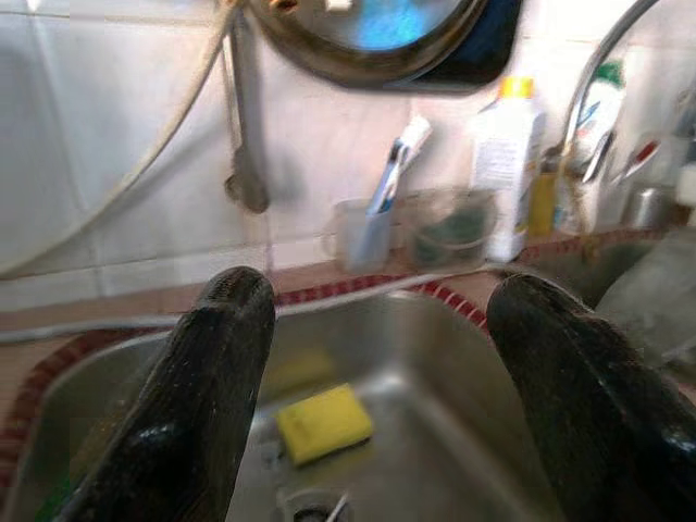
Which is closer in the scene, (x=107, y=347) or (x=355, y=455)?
(x=107, y=347)

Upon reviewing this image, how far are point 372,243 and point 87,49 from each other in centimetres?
33.4

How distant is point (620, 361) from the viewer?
6.6cm

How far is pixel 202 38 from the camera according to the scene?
16.51 inches

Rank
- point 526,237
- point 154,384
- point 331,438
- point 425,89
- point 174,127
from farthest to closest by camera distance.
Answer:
point 526,237
point 425,89
point 331,438
point 174,127
point 154,384

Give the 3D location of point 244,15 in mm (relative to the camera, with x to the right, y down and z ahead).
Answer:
(-105, -237, 425)

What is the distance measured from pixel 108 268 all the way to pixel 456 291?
1.235 ft

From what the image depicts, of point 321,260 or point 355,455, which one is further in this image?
point 321,260

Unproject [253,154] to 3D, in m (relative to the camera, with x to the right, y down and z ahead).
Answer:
(-0.107, -0.113, 0.479)

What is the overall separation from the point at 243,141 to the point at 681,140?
708 millimetres

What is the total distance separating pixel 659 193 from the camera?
694 millimetres

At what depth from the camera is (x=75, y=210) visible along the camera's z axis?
42.4 cm

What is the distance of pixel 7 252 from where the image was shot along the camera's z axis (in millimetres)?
412

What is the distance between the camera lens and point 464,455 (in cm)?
45.6

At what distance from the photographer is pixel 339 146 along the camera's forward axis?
51.8cm

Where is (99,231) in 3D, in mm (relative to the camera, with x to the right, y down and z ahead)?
(-255, -27, 440)

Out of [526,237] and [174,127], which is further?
[526,237]

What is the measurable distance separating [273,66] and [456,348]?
35.7 centimetres

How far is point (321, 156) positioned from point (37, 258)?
31.1 cm

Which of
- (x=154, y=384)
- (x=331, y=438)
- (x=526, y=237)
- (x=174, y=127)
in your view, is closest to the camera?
(x=154, y=384)

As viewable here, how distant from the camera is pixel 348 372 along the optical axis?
0.52 meters

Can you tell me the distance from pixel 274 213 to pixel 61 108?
0.23 m

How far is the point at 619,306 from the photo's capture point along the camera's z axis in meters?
0.62
